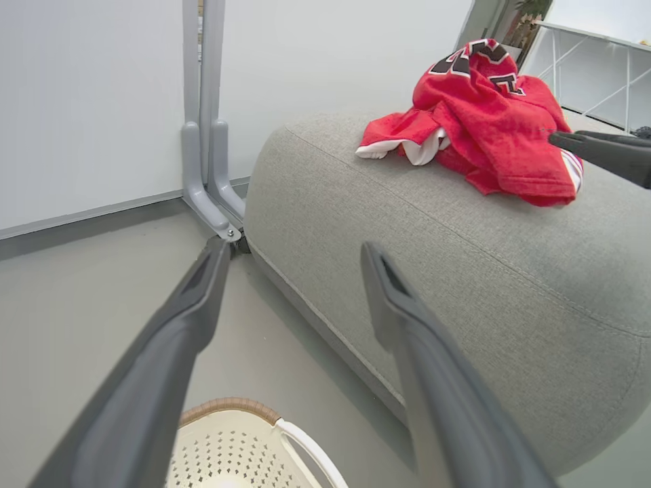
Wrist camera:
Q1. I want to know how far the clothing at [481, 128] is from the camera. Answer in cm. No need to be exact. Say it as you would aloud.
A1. thirty-five centimetres

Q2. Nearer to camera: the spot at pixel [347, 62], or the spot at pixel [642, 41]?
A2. the spot at pixel [347, 62]

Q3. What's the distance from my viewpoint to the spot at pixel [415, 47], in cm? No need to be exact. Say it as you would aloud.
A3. one hundred four centimetres

